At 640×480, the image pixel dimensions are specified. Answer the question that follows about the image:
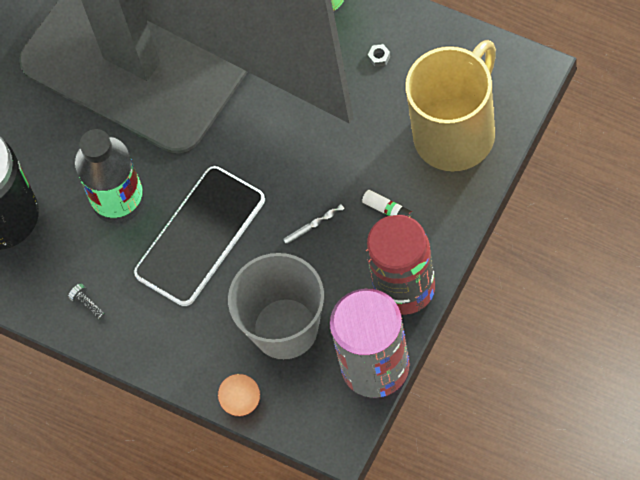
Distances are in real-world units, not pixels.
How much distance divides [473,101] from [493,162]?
0.069 metres

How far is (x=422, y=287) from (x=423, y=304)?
39 mm

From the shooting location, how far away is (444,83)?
2.424 meters

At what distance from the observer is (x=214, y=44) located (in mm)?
2374

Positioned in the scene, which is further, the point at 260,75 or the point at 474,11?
the point at 474,11

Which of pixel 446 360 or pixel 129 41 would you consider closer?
pixel 129 41

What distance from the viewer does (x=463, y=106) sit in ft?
8.039

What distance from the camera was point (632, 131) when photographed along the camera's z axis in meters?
3.329

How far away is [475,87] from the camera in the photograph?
241.5 centimetres

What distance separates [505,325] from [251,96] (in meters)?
0.853

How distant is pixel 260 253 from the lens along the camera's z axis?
2.411 meters

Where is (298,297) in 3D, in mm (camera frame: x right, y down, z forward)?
(-21, 56, 2373)

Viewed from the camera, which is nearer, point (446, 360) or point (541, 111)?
point (541, 111)

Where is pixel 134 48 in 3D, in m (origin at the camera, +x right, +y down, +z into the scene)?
(-0.186, -0.192, 2.429)

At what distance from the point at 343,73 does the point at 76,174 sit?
1.140 ft

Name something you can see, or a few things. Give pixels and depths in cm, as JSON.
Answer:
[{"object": "can", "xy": [370, 342], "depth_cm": 222.9}, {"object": "bolt", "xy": [81, 296], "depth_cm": 239.7}]

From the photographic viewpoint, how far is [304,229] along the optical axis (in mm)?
2409

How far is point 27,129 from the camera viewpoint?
2.494 metres
